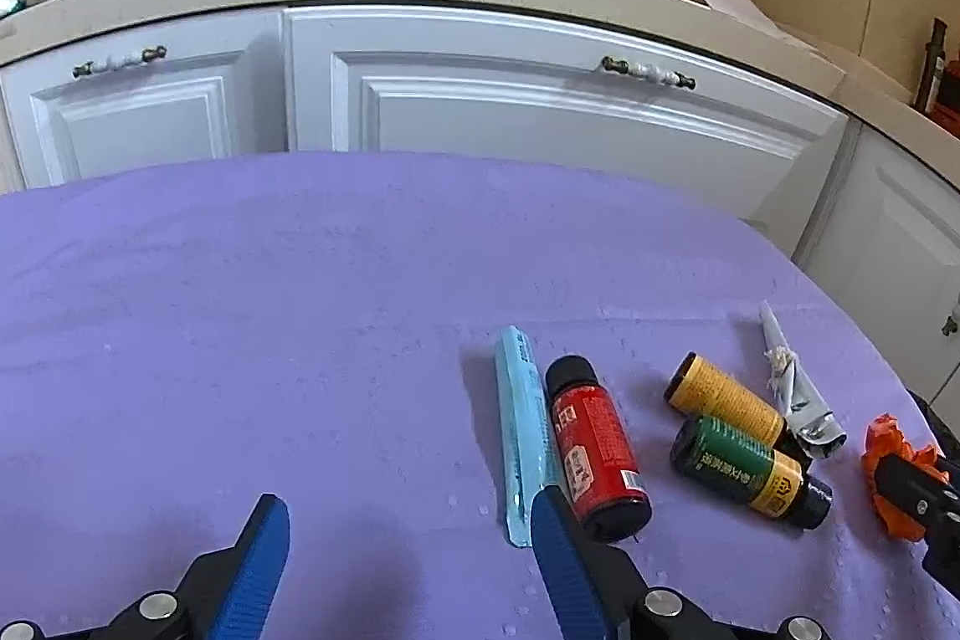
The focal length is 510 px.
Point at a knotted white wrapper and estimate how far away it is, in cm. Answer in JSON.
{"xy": [791, 384], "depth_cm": 17.8}
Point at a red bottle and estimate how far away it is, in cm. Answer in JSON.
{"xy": [594, 449], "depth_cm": 15.1}
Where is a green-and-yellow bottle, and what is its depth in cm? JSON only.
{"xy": [746, 472], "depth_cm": 15.0}
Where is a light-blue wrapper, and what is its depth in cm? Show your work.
Position in the image: (515, 417)
Edge pixels: (501, 438), (552, 434)
Size in the image = √((552 - 501)² + (438 - 434)²) = 51 px
True size ≈ 1.7 cm
Depth = focal length · true size / size in the image = 510 · 1.7 / 51 = 17.0 cm
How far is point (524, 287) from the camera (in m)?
0.24
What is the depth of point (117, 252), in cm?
25.1
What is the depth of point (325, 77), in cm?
44.9
